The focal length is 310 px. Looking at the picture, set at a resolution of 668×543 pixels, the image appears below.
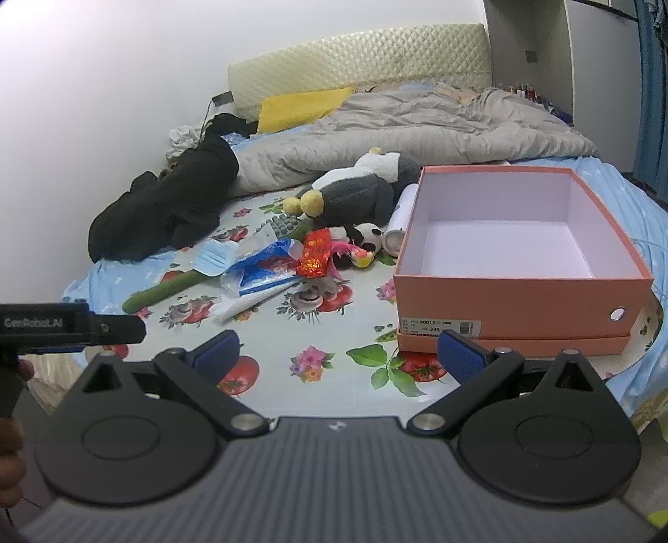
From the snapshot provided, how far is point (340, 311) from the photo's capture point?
460 mm

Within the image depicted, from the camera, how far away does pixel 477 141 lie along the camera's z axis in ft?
2.538

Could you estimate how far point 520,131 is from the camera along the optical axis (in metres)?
0.782

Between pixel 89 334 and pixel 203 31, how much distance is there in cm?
250.2

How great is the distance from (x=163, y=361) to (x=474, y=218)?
604 millimetres

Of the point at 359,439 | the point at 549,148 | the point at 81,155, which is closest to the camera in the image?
the point at 359,439

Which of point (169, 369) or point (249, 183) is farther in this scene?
point (249, 183)

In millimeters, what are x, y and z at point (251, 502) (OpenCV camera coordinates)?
(-14, 40, 39)

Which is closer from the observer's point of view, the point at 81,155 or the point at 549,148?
the point at 549,148

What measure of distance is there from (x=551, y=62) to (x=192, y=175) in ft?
7.251

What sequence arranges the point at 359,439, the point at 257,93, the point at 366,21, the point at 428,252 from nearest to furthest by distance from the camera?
the point at 359,439 < the point at 428,252 < the point at 366,21 < the point at 257,93

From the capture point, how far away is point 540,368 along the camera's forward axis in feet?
0.263

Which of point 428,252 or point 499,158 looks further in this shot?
point 499,158

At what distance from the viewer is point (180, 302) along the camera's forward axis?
0.555m

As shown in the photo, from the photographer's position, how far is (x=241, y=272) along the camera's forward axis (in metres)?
0.534

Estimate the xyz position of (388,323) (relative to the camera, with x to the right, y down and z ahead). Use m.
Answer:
(0.069, 0.087, 0.419)

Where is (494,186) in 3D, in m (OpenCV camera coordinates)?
(0.296, -0.140, 0.526)

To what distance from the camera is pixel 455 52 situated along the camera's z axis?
1598mm

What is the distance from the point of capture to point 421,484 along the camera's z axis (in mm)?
43

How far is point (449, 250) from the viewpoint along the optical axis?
20.49 inches

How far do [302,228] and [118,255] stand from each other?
2.050 feet

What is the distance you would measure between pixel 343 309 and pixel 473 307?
21.1 centimetres

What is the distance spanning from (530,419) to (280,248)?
0.498 meters
